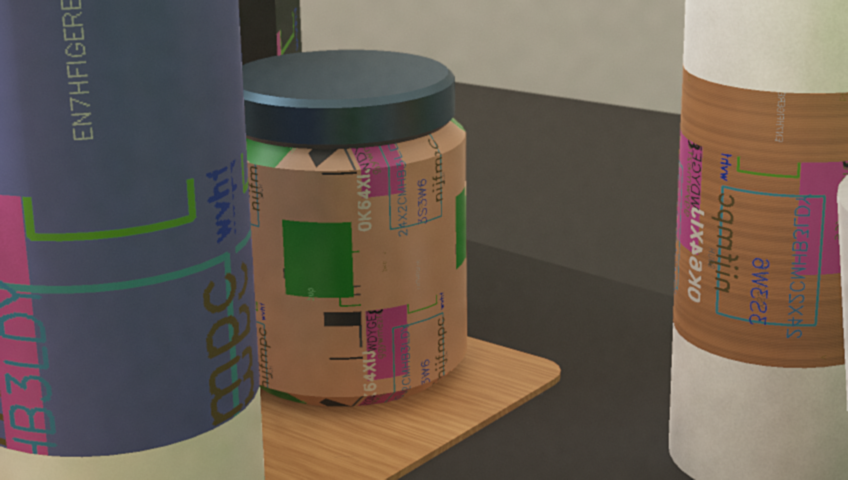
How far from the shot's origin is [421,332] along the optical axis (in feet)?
1.575

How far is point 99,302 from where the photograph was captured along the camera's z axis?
0.356 meters

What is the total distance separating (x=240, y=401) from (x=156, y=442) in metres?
0.026

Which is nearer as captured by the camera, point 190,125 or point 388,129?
point 190,125

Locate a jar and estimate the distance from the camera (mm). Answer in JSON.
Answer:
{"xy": [355, 224], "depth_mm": 460}

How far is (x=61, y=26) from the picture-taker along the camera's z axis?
335mm

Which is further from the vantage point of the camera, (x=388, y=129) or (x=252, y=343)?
(x=388, y=129)

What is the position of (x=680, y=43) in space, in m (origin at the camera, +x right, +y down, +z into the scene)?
(0.577, -0.442, 3.507)

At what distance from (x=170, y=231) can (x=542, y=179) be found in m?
2.755

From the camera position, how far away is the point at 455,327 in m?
0.494

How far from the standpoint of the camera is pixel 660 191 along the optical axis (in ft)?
9.866

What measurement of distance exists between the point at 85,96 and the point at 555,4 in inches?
133.38

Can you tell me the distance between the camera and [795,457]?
424 millimetres

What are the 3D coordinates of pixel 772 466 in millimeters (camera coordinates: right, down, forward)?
(95, 62, 426)

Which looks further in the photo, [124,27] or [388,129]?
[388,129]

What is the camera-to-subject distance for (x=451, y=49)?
3.874 m

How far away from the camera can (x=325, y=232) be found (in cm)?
46.1

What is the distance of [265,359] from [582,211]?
96.16 inches
